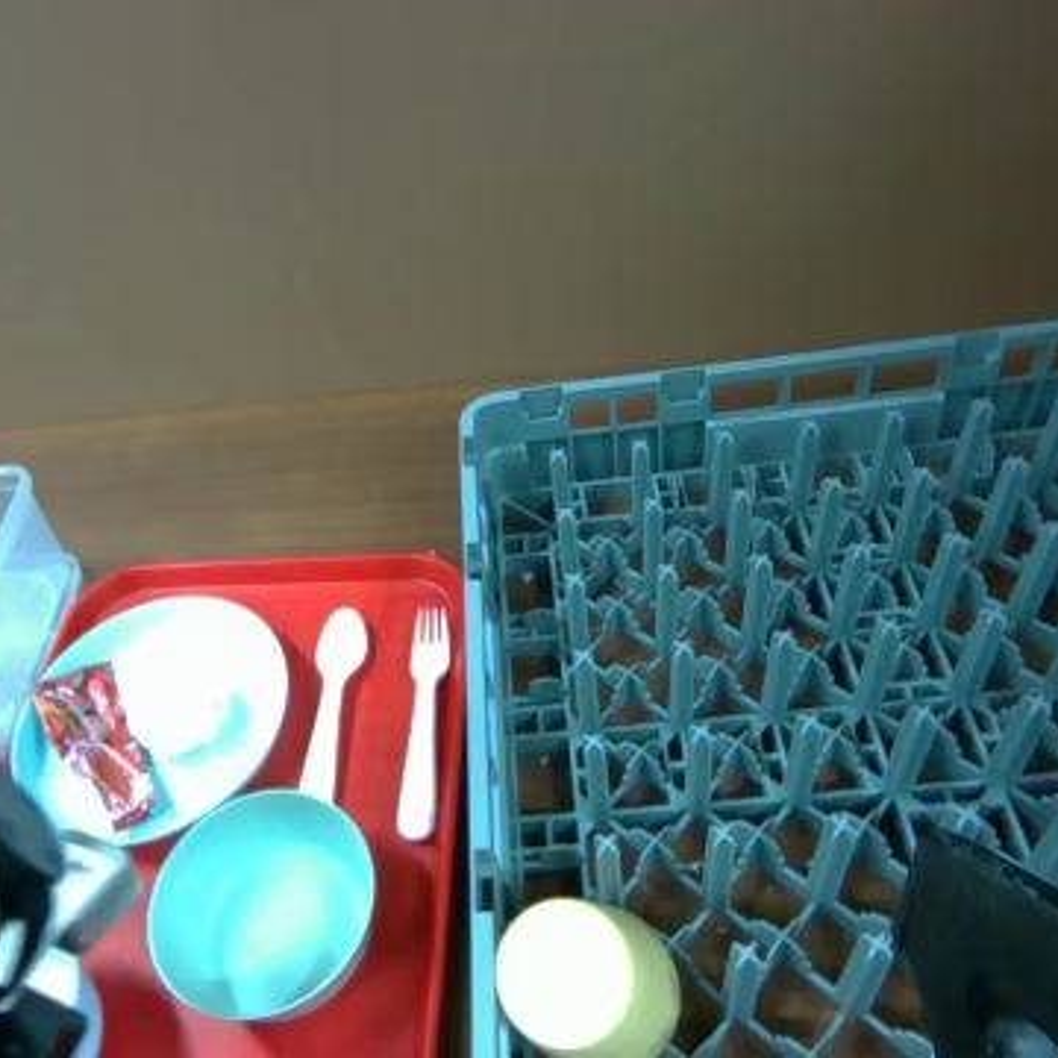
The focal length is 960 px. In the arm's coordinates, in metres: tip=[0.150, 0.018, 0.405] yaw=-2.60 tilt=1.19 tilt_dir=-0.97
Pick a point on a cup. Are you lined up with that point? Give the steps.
Cup: pixel (586, 965)
Spot straight below the gripper: below the image
Offset right in the image ≈ 0.010 m
Offset up in the image ≈ 0.093 m
Image right, in the arm's axes = (cos(yaw), sin(yaw)) = (cos(-2.60), sin(-2.60)) = (-0.857, -0.516)
Image up, in the arm's axes = (-sin(yaw), cos(yaw)) = (0.516, -0.857)
Move = offset right × image right + offset up × image up = 0.010 × (-0.857, -0.516) + 0.093 × (0.516, -0.857) = (0.039, -0.085) m
New position = tip + move = (0.150, 0.018) + (0.039, -0.085) = (0.189, -0.067) m
Length of the move = √(0.039² + (-0.085)²) = 0.094 m
Lined up (within 0.02 m)? 0.094 ≥ 0.02, so no
